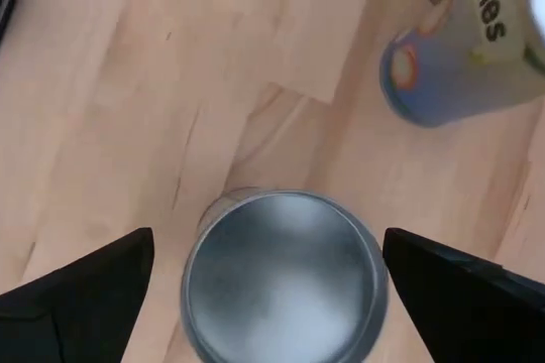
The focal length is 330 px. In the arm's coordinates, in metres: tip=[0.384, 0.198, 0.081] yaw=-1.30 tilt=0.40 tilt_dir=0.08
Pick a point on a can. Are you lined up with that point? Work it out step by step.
Can: at (477, 61)
Where the gripper would land: (274, 239)
Error right in the picture ~ 0.092 m
Error up in the picture ~ 0.072 m
Picture right, in the arm's axes = (cos(yaw), sin(yaw)) = (cos(-1.30), sin(-1.30)) = (0.267, -0.964)
Picture up, in the arm's axes = (-sin(yaw), cos(yaw)) = (0.964, 0.267)
Move = error right * picture right + error up * picture up = 0.092 * (0.267, -0.964) + 0.072 * (0.964, 0.267) = (0.094, -0.069) m
Goal = tip + move = (0.384, 0.198) + (0.094, -0.069) = (0.478, 0.129) m
Length of the move = sqrt(0.094**2 + (-0.069)**2) = 0.117 m
Lined up (within 0.02 m)? 0.117 >= 0.02, so no
